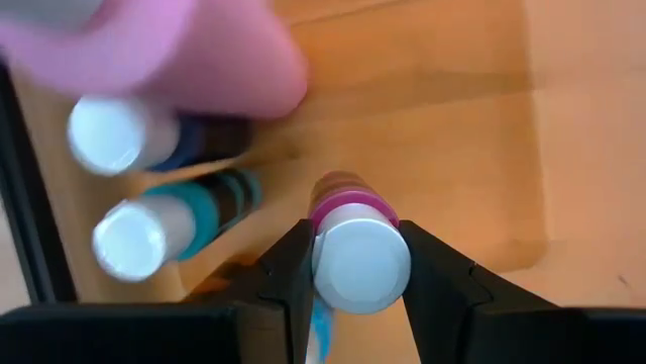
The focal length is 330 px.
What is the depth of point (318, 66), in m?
0.191
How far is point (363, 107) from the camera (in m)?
0.191
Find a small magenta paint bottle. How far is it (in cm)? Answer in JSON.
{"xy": [359, 252], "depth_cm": 8.6}
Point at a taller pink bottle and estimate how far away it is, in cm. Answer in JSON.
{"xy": [200, 55], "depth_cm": 7.2}
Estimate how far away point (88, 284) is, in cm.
23.4
